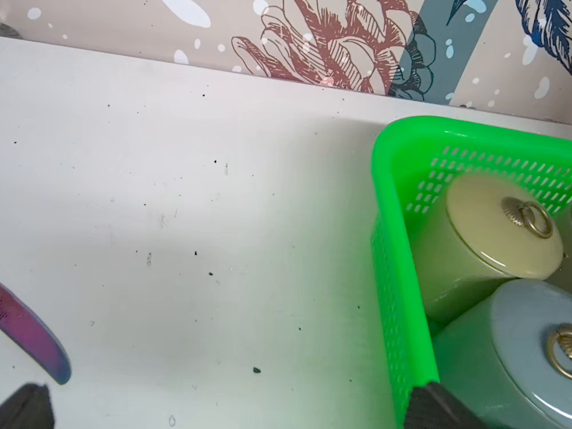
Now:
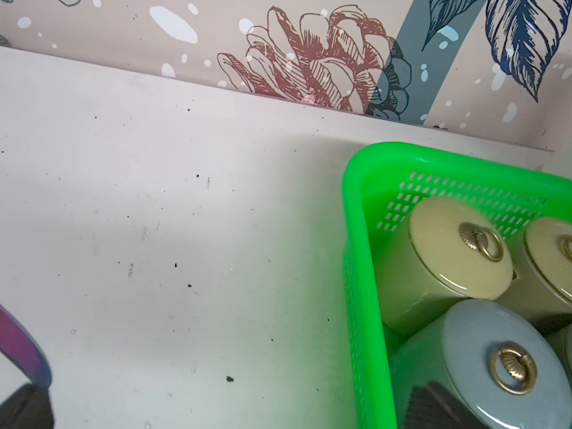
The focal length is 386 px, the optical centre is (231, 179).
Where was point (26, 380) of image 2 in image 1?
[38, 378]
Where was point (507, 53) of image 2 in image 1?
[539, 23]
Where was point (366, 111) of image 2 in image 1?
[388, 92]
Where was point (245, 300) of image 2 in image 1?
[269, 288]
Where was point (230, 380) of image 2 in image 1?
[257, 371]
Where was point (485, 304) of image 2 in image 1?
[535, 284]
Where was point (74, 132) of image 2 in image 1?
[87, 121]
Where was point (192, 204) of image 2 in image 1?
[210, 191]
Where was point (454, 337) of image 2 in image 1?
[503, 320]
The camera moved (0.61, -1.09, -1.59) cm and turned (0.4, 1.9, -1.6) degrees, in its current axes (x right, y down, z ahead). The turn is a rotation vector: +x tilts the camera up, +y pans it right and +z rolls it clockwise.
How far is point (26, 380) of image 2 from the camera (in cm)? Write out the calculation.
Same point in image 1: (38, 378)
Lens distortion: small, but non-square pixels can throw off triangulation
Depth by eye ≈ 26.1 cm
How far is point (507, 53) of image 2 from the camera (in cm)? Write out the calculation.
Same point in image 1: (539, 23)
Lens distortion: small, but non-square pixels can throw off triangulation
Depth by eye ≈ 48.9 cm
